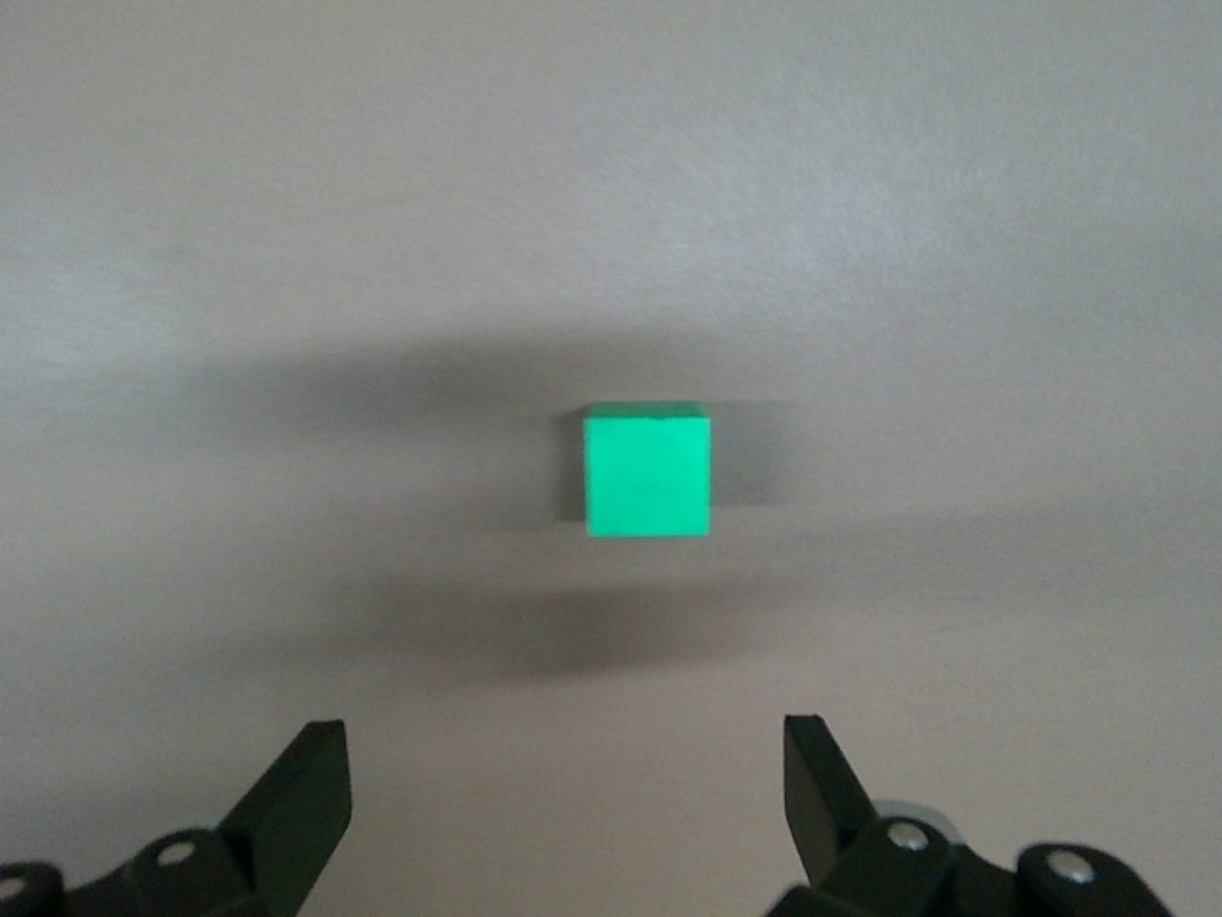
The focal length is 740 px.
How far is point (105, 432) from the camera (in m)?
0.25
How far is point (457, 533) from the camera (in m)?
0.25
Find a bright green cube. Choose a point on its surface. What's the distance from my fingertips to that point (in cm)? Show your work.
Where the fingertips would meet: at (567, 730), depth ≈ 16.4 cm
Bright green cube: at (646, 447), depth ≈ 21.7 cm
Forward = object depth - fingertip depth = 21.7 - 16.4 = 5.3 cm
Right of the fingertips ≈ 2.0 cm
Down from the fingertips ≈ -6.4 cm
Straight-line distance = √(forward² + right² + down²) = √(5.3² + 2.0² + (-6.4)²) = 8.5 cm
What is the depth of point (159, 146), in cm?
22.6
